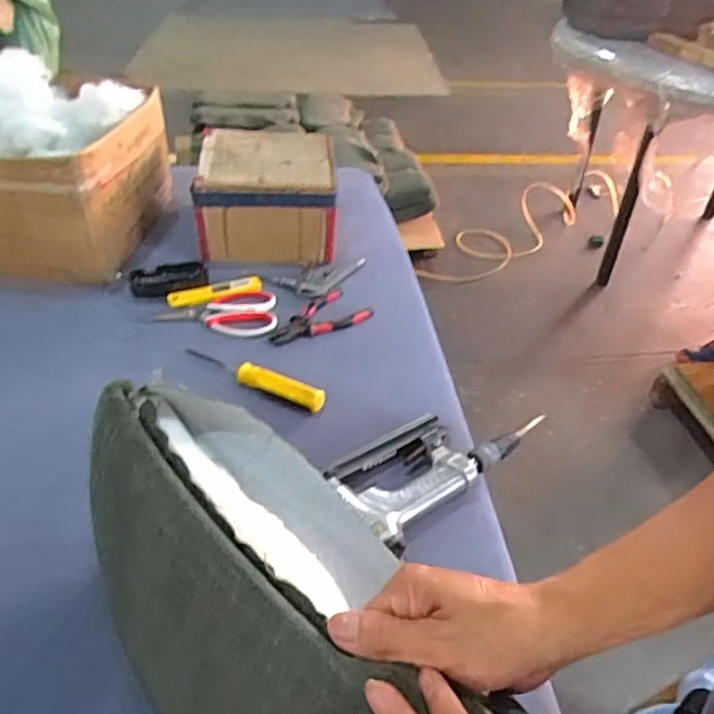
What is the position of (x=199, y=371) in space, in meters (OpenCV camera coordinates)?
(-0.199, 0.018, 0.795)

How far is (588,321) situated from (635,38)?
0.918m

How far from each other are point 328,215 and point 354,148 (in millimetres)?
1605

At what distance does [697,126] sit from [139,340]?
189.2 cm

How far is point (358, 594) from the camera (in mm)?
416

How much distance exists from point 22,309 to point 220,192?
12.55 inches

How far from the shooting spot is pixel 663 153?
2.047m

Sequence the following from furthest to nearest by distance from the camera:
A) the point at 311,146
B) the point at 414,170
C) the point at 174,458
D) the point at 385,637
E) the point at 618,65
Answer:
the point at 414,170 > the point at 618,65 > the point at 311,146 > the point at 174,458 > the point at 385,637

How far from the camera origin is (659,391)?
1852mm

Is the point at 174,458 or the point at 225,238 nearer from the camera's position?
the point at 174,458

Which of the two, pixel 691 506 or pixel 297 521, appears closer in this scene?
pixel 691 506

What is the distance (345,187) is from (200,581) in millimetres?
950

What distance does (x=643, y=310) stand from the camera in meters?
2.322

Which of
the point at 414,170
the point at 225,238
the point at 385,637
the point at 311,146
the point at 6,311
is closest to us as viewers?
the point at 385,637

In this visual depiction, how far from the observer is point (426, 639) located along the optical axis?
325mm

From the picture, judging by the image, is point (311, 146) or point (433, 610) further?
point (311, 146)

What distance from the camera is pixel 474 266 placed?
250.2cm

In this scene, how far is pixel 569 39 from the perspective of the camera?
207.3 centimetres

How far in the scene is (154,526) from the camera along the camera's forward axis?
41.4cm

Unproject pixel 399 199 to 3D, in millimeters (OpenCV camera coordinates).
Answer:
(162, -605, 2426)

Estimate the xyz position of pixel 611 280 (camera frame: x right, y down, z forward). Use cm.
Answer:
(100.1, -30.0, 249.3)

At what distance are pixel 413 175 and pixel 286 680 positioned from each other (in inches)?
98.14

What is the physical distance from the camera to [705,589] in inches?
12.94
